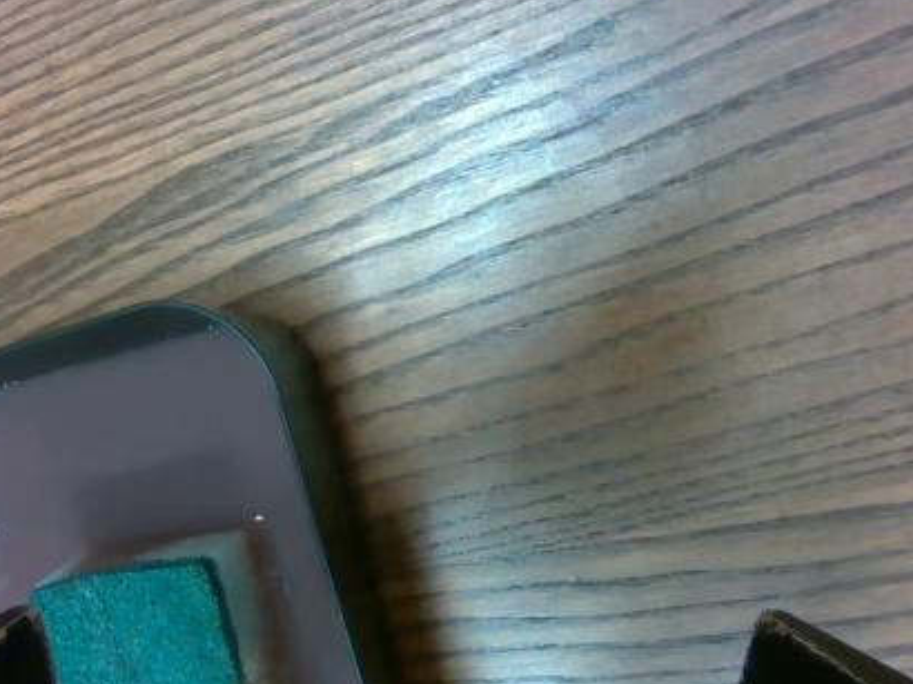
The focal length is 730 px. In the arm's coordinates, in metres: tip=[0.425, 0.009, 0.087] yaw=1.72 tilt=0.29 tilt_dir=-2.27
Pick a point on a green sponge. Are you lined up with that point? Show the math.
Green sponge: pixel (136, 620)
Going straight down, the gripper lands at: (468, 444)
Gap right in the image: about -0.078 m
Gap up in the image: about -0.042 m
Image right, in the arm's axes = (cos(yaw), sin(yaw)) = (cos(1.72), sin(1.72)) = (-0.149, 0.989)
Image up, in the arm's axes = (-sin(yaw), cos(yaw)) = (-0.989, -0.149)
Move = gap right * image right + gap up * image up = -0.078 * (-0.149, 0.989) + (-0.042) * (-0.989, -0.149) = (0.053, -0.071) m
Goal = tip + move = (0.425, 0.009) + (0.053, -0.071) = (0.478, -0.062) m
Length of the move = sqrt(0.053^2 + (-0.071)^2) = 0.089 m
Lined up (within 0.02 m)? 0.089 >= 0.02, so no
